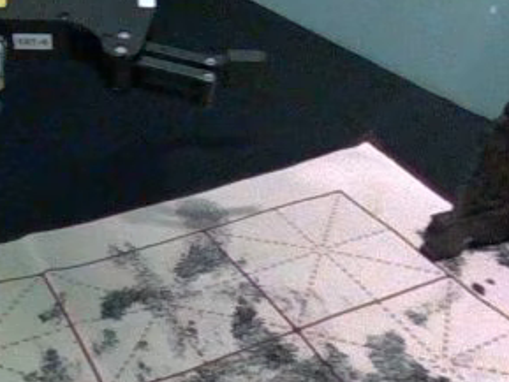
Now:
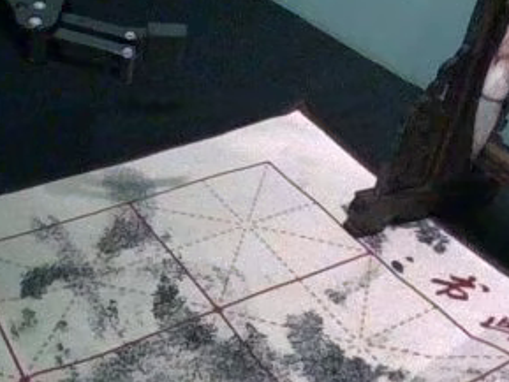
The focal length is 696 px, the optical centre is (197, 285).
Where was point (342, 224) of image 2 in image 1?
[419, 248]
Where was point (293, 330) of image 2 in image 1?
[374, 350]
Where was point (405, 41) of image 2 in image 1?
[473, 73]
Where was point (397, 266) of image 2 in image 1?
[478, 289]
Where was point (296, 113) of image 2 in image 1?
[366, 145]
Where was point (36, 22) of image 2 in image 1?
[121, 50]
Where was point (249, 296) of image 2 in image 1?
[327, 317]
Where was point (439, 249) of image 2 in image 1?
out of view
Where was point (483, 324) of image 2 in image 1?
out of view
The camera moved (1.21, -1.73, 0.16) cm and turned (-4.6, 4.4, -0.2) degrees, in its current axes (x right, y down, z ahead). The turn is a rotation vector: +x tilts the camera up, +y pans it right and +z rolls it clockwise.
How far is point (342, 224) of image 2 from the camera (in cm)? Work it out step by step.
In image 1: (419, 248)
Lens distortion: small
Without the rotation = (419, 248) rotated by (4.6, -4.4, 0.2) degrees = (363, 194)
Parallax in y = 194 - 224 = -30 px
Pixels from centre = 194 - 285 = -91 px
Depth = (focal length * move down - pixels from centre * move ahead) / parallax = (696 * (-1.73) - (-91) * 0.16) / (-30) = (-1204.08 - (-14.56)) / (-30) = -1189.52 / (-30) = 39.7 cm
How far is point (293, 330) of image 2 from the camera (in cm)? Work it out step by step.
In image 1: (374, 350)
Lens distortion: small
Without the rotation = (374, 350) rotated by (4.6, -4.4, 0.2) degrees = (317, 294)
Parallax in y = 294 - 330 = -36 px
Pixels from centre = 294 - 285 = 9 px
Depth = (focal length * move down - pixels from centre * move ahead) / parallax = (696 * (-1.73) - 9 * 0.16) / (-36) = (-1204.08 - 1.44) / (-36) = -1205.52 / (-36) = 33.5 cm
